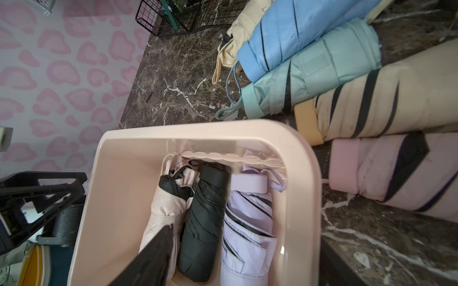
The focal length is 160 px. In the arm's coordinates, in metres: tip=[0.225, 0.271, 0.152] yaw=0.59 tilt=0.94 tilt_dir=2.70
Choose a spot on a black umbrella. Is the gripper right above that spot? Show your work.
Black umbrella: at (204, 222)
Spot straight below the gripper: (295, 215)
Gap right in the image: about -0.089 m
Gap up in the image: about -0.008 m
Image right, in the arm's axes = (cos(yaw), sin(yaw)) = (cos(0.59), sin(0.59)) = (0.831, 0.556)
Image up, in the arm's axes = (-sin(yaw), cos(yaw)) = (-0.556, 0.831)
Move = gap right * image right + gap up * image up = -0.089 * (0.831, 0.556) + (-0.008) * (-0.556, 0.831) = (-0.070, -0.056) m
Goal = tip + move = (0.225, 0.271) + (-0.070, -0.056) = (0.155, 0.215) m
Length of the move = sqrt((-0.070)^2 + (-0.056)^2) = 0.090 m
Lined up (within 0.02 m)? 0.090 >= 0.02, so no
